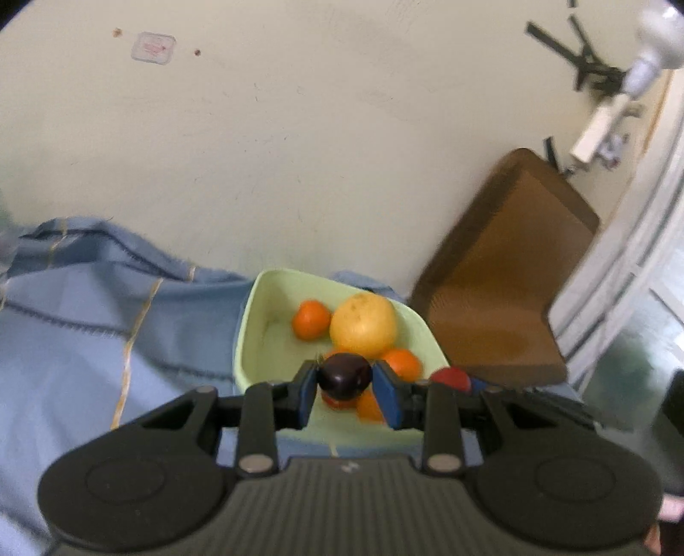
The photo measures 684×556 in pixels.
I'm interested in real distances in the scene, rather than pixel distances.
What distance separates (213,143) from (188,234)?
93 mm

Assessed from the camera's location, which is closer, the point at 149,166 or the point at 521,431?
the point at 521,431

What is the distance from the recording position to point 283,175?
0.273 metres

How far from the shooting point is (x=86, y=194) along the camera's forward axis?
20.8 centimetres

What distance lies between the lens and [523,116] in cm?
29.3

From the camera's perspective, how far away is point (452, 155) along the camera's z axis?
1.008 ft

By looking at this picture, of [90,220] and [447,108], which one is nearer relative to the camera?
[90,220]

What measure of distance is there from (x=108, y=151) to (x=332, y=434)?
292 millimetres

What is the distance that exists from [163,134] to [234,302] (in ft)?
0.572

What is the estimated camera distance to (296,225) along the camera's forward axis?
1.020 feet

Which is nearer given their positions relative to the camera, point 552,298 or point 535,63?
point 535,63

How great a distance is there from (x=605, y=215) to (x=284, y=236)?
0.614 metres

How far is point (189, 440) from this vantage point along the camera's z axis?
64 millimetres

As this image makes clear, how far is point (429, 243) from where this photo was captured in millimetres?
376

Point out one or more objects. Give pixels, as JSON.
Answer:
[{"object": "green fruit basin", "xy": [247, 343]}]

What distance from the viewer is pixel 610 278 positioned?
50.8cm

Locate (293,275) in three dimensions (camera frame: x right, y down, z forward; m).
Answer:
(-0.056, -0.018, 0.311)

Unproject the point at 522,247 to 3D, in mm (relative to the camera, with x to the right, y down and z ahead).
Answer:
(243, -65, 401)
